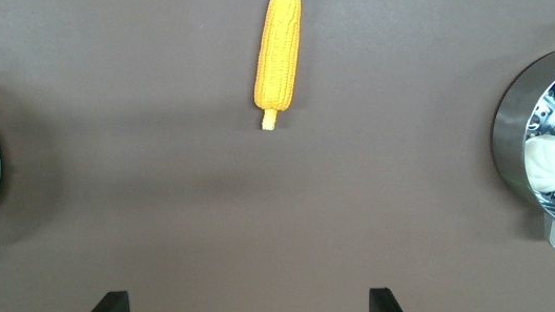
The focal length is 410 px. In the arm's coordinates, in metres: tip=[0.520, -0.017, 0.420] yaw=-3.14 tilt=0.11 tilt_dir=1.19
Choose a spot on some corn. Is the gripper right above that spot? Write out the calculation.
Corn: at (276, 68)
Going straight down, the gripper lands at: (279, 123)
Error right in the image: about -0.002 m
Error up in the image: about 0.077 m
Image right, in the arm's axes = (cos(yaw), sin(yaw)) = (cos(-3.14), sin(-3.14)) = (-1.000, -0.002)
Image up, in the arm's axes = (-sin(yaw), cos(yaw)) = (0.002, -1.000)
Move = error right * image right + error up * image up = -0.002 * (-1.000, -0.002) + 0.077 * (0.002, -1.000) = (0.002, -0.077) m
Goal = tip + move = (0.520, -0.017) + (0.002, -0.077) = (0.522, -0.094) m
Distance to move = sqrt(0.002^2 + (-0.077)^2) = 0.077 m
Lined up (within 0.02 m)? 0.077 >= 0.02, so no
